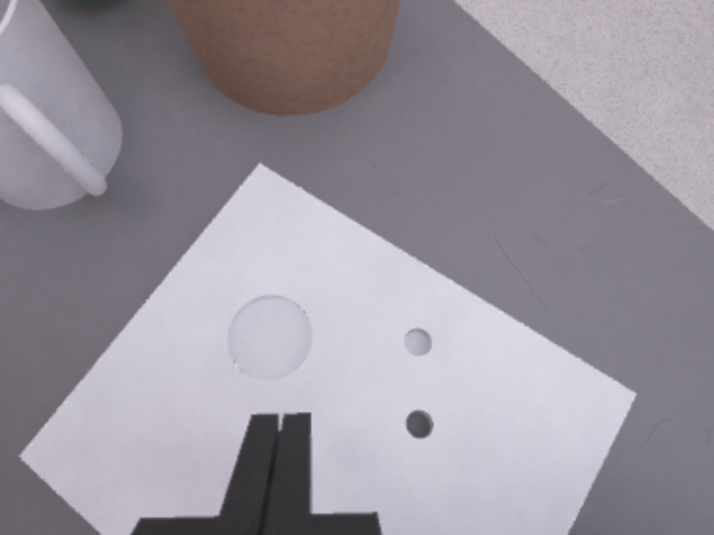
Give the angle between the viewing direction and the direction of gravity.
18 degrees

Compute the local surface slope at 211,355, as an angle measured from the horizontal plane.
0 degrees

